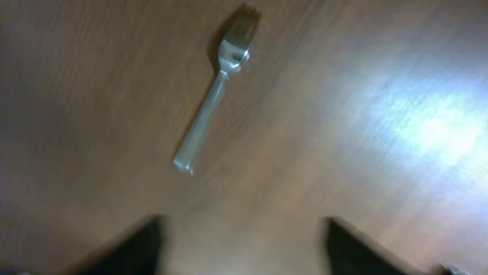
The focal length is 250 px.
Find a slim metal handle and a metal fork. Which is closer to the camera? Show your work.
Slim metal handle: pixel (184, 161), depth ≈ 27.9 cm
Metal fork: pixel (234, 45), depth ≈ 24.5 cm
Compare the depths: 24.5 < 27.9
Closer: metal fork
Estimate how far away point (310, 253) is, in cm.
30.5
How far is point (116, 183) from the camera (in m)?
0.284
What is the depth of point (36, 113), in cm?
26.5
